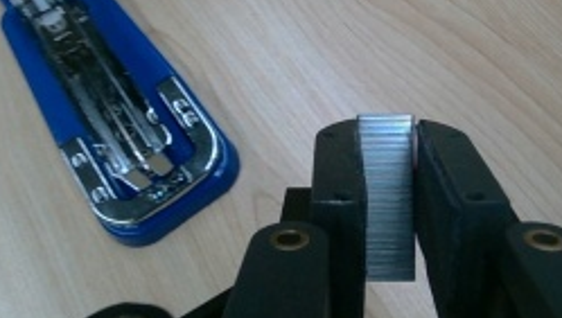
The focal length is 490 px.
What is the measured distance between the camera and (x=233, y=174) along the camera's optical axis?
0.200m

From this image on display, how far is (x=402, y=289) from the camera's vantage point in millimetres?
178

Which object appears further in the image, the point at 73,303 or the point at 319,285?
the point at 73,303

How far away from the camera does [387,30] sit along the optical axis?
219 millimetres

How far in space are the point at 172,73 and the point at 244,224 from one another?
7.1 centimetres

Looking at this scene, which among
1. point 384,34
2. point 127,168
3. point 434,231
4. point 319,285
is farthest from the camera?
point 384,34

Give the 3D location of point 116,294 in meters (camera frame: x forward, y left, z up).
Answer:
(0.195, 0.060, -0.050)

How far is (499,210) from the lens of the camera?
0.232 feet

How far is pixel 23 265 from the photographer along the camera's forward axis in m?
0.205

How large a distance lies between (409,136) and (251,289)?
0.051 metres

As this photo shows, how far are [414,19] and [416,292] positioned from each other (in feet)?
0.399

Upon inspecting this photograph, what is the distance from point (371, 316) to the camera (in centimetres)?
17.7

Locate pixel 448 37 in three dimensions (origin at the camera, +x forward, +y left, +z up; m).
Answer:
(0.213, -0.076, 0.055)

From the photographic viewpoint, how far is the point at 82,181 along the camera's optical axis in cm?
19.7

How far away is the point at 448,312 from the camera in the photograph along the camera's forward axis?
0.076 meters

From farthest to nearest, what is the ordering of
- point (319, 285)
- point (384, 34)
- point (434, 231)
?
point (384, 34)
point (434, 231)
point (319, 285)

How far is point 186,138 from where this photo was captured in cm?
19.6

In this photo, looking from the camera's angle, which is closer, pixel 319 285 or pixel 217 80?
pixel 319 285

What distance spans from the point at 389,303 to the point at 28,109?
176 mm

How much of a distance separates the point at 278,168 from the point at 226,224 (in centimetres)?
3.0

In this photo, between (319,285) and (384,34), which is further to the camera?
(384,34)

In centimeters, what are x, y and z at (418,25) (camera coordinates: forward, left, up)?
(21.7, -6.3, 6.1)
